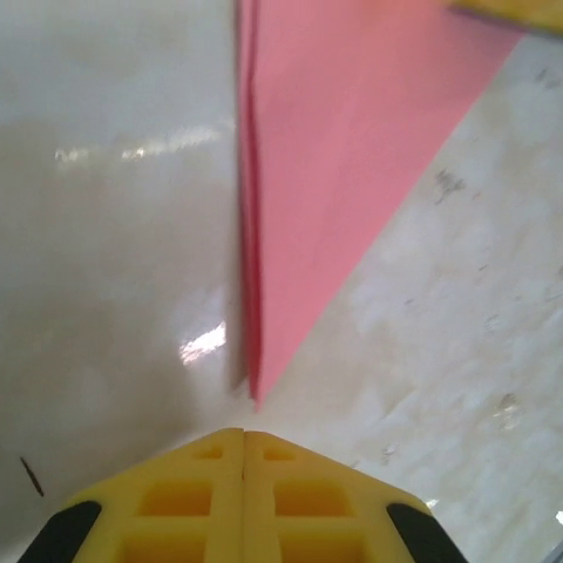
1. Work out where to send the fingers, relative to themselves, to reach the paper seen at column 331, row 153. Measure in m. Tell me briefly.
0.020 meters to the right, 0.053 meters up and 0.040 meters forward, relative to the hand.
